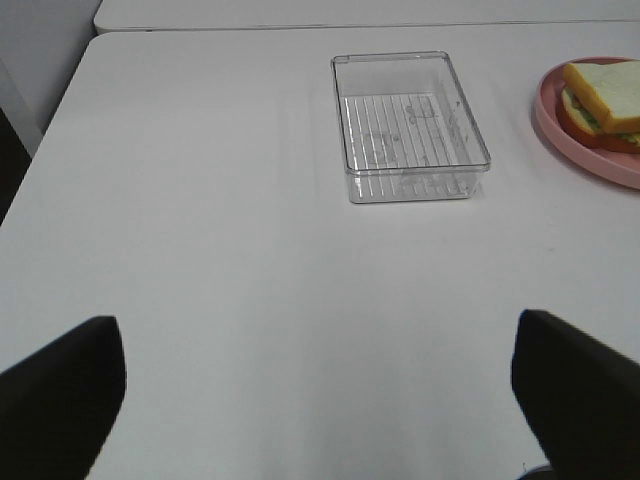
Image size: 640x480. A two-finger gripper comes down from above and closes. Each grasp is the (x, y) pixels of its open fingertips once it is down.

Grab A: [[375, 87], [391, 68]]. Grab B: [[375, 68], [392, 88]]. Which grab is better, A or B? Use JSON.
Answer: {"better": "B", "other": "off_balance"}

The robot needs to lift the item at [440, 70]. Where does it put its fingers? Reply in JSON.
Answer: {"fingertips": [[426, 109], [473, 98]]}

